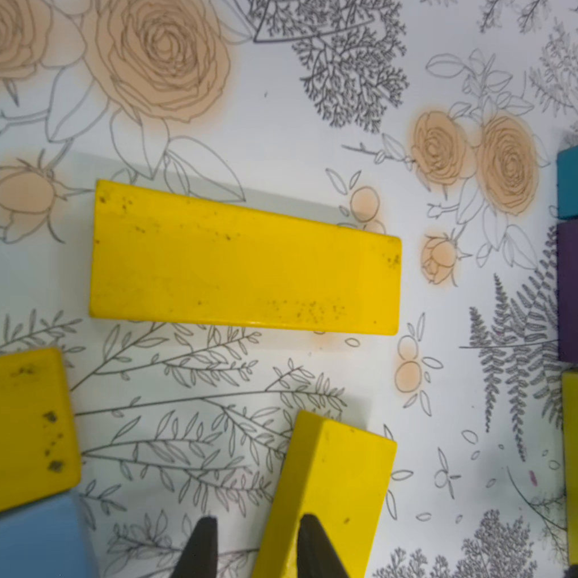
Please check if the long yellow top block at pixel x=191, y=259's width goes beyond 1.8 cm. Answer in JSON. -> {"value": true}
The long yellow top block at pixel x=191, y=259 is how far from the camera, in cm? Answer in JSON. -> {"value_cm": 9.4}
